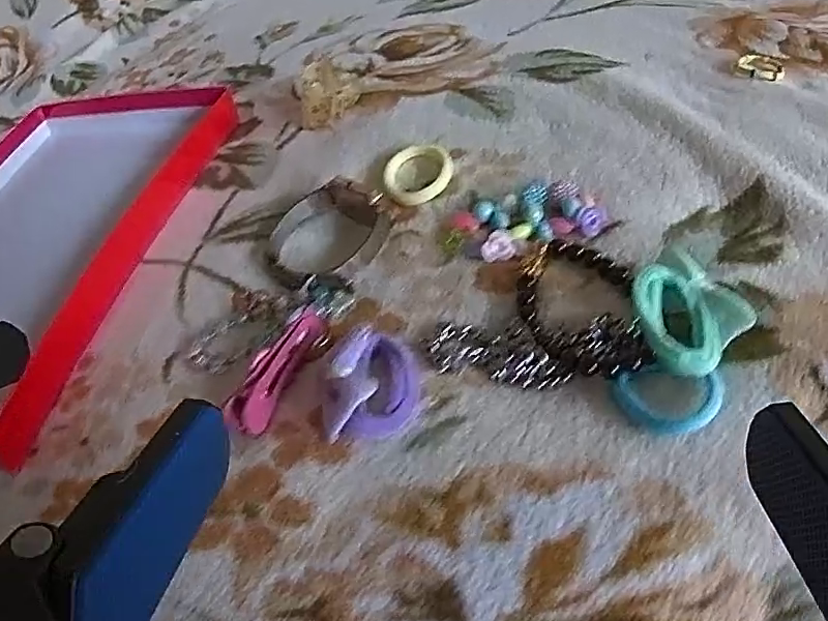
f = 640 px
[INFO] the pink clip located at (x=273, y=370) z-depth: 23.2 centimetres
[INFO] the purple bow located at (x=365, y=360) width: 3.4 centimetres
[INFO] the pink clip located at (x=273, y=370)–the purple bow located at (x=365, y=360) distance: 3.8 centimetres
[INFO] the purple bow located at (x=365, y=360) depth: 22.7 centimetres
